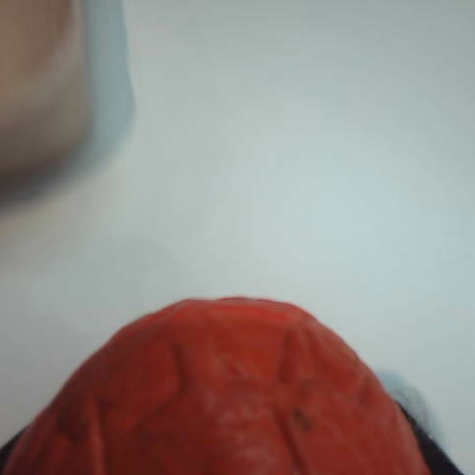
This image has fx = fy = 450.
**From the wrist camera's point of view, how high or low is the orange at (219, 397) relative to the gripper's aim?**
0.021 meters up.

